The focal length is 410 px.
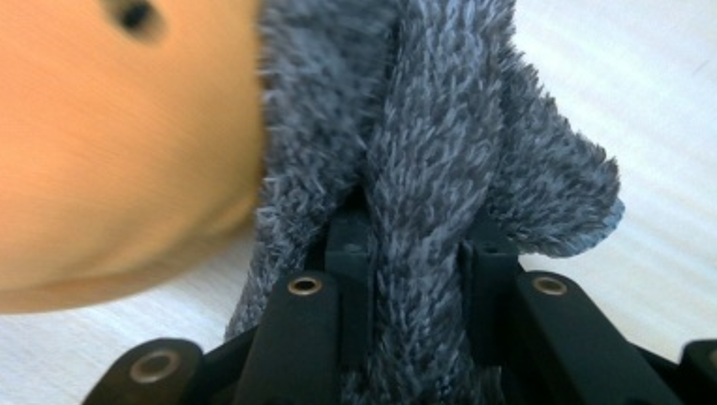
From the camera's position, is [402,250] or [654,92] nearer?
[402,250]

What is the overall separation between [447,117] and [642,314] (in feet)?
0.394

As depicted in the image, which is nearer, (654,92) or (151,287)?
(151,287)

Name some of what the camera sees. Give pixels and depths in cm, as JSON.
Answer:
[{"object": "grey furry cover", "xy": [423, 139], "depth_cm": 7.9}]

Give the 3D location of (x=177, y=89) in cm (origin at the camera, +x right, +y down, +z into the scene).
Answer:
(-3.6, -2.3, 8.1)

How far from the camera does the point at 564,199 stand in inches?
3.75

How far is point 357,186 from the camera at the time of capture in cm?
8.9

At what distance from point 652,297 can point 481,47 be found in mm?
123

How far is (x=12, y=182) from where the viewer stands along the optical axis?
0.230ft

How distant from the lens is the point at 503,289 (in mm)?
75

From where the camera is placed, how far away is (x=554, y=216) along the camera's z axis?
97 mm

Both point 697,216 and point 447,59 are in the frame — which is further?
point 697,216

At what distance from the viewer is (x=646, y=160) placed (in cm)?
15.3

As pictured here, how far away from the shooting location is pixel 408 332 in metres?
0.076

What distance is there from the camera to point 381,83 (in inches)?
3.19

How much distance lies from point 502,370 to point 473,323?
12mm

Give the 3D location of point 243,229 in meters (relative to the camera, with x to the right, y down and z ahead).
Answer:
(-0.037, 0.009, 0.133)

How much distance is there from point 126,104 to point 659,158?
17.7cm
